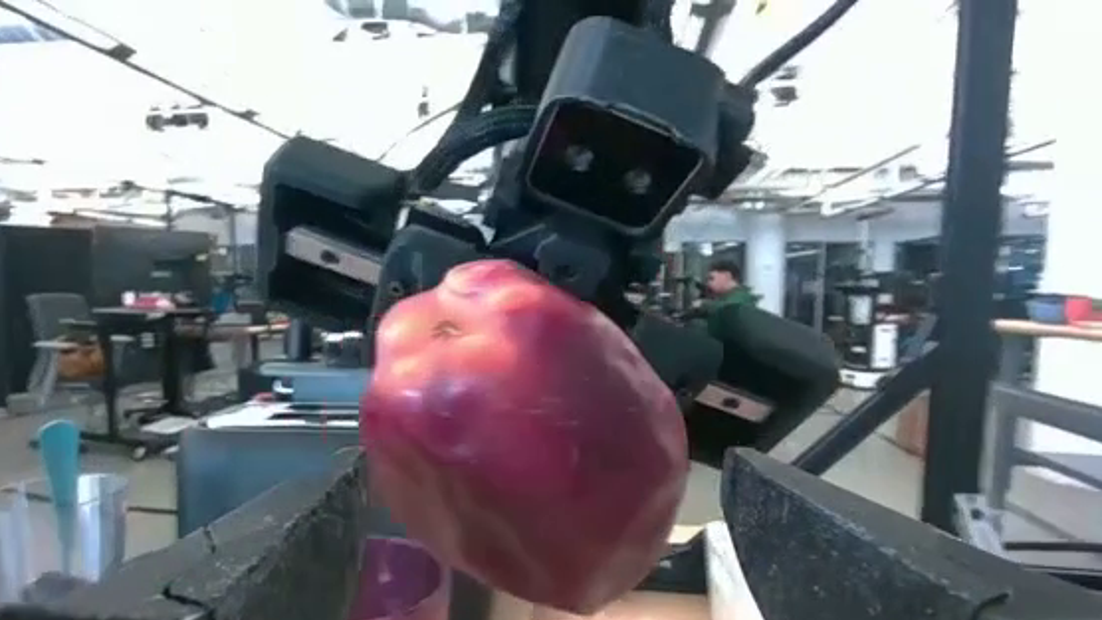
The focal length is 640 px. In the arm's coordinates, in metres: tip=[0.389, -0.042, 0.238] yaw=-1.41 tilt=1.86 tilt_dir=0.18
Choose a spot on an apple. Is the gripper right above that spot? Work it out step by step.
Apple: pixel (526, 436)
Going straight down, the gripper lands at: (550, 474)
Offset right in the image: about -0.005 m
Offset up in the image: about -0.001 m
Image right, in the arm's axes = (cos(yaw), sin(yaw)) = (cos(-1.41), sin(-1.41)) = (0.160, -0.987)
Image up, in the arm's axes = (-sin(yaw), cos(yaw)) = (0.987, 0.160)
Move = offset right * image right + offset up * image up = -0.005 * (0.160, -0.987) + (-0.001) * (0.987, 0.160) = (-0.002, 0.005) m
New position = tip + move = (0.389, -0.042) + (-0.002, 0.005) = (0.387, -0.037) m
Length of the move = sqrt((-0.002)^2 + 0.005^2) = 0.005 m
Lined up (within 0.02 m)? 0.005 < 0.02, so yes
